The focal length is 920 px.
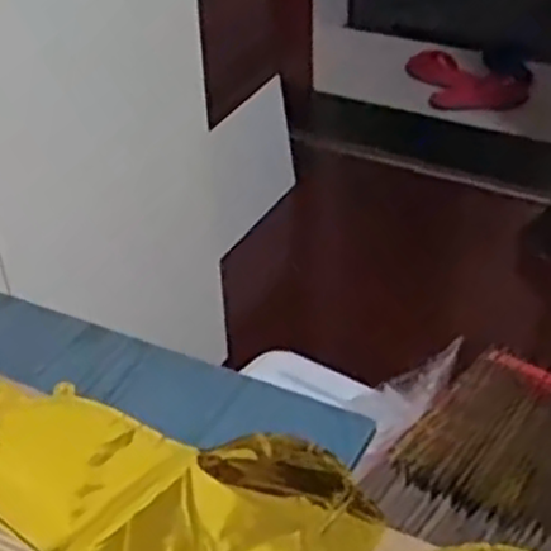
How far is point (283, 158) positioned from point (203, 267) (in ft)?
2.753

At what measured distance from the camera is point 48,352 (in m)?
0.726

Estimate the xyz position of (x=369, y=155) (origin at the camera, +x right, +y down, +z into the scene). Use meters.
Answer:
(0.233, -0.303, 2.429)

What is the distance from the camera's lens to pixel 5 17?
158.1cm

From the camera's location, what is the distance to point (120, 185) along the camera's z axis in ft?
5.635

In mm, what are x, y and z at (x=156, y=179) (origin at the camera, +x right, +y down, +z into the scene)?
(-219, -175, 1694)

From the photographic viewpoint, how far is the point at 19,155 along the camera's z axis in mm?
1703

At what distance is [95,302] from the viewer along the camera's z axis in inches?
73.04

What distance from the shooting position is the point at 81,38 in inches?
62.23

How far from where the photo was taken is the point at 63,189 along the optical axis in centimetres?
173.8

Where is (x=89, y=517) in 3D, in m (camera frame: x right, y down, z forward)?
(-0.119, 0.154, 0.571)

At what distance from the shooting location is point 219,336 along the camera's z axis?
1848 millimetres

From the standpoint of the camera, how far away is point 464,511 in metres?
0.889

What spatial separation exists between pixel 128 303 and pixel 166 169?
12.22 inches

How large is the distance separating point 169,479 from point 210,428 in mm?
100
